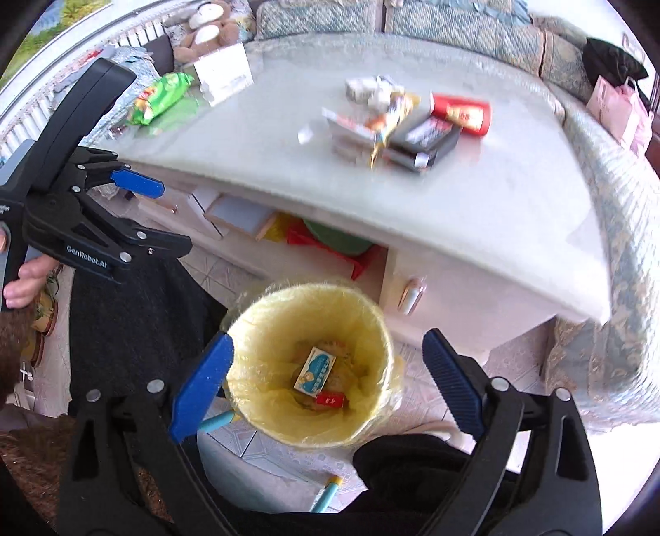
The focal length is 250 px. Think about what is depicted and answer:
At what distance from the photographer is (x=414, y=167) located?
0.788ft

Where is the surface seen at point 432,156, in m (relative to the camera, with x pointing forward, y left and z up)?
(0.236, -0.108, 0.115)

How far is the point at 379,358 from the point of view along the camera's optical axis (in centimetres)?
35.6

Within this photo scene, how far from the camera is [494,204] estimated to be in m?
0.231

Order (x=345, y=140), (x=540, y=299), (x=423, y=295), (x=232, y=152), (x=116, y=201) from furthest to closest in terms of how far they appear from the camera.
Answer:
(x=116, y=201)
(x=423, y=295)
(x=232, y=152)
(x=345, y=140)
(x=540, y=299)

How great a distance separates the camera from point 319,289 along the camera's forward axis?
1.279 ft

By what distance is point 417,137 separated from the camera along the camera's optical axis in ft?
0.828

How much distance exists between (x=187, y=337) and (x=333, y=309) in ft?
0.810

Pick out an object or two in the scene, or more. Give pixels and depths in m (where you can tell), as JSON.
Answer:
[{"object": "blue-and-white carton", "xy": [315, 370], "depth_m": 0.569}, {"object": "sofa", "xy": [453, 29]}, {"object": "yellow liner", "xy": [371, 330], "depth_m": 0.364}, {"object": "white table", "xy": [474, 198], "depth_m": 0.238}, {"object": "small red packet", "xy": [330, 399], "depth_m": 0.489}, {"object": "green snack bag", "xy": [159, 96], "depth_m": 0.456}]

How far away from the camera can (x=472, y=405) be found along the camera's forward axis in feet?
0.210

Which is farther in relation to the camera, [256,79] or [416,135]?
[256,79]

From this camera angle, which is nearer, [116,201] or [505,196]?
[505,196]

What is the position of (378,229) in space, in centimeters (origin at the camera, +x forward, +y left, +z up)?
(23.5, -4.6, 3.3)

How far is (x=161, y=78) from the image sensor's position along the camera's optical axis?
0.456 meters

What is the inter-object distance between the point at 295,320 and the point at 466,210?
1.154 feet

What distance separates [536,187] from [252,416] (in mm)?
509

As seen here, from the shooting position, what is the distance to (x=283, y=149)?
309mm

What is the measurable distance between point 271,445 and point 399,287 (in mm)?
522
